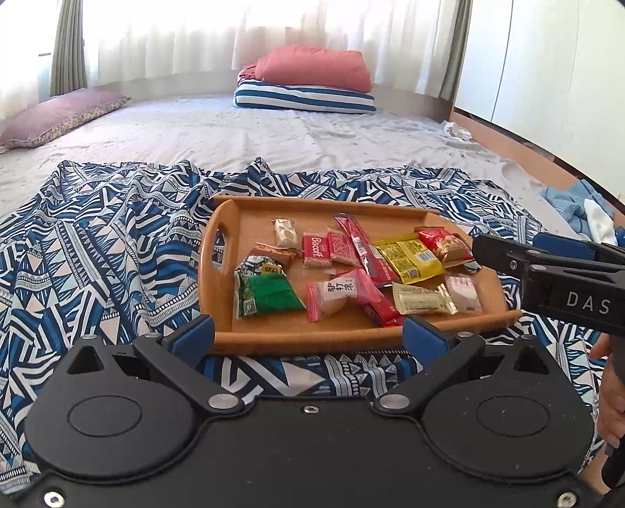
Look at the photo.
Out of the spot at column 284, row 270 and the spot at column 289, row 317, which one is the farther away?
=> It would be the spot at column 284, row 270.
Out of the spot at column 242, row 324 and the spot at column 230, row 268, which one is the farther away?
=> It would be the spot at column 230, row 268.
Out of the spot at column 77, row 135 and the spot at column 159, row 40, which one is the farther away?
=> It would be the spot at column 159, row 40.
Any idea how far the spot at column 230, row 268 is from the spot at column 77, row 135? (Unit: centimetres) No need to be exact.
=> Estimated: 96 centimeters.
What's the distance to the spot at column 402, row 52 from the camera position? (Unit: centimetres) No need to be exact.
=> Roughly 137 centimeters.
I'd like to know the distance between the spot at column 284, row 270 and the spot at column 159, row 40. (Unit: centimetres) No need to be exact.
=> approx 157 centimeters
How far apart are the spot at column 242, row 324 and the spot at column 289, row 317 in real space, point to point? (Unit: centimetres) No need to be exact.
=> roughly 4 centimeters
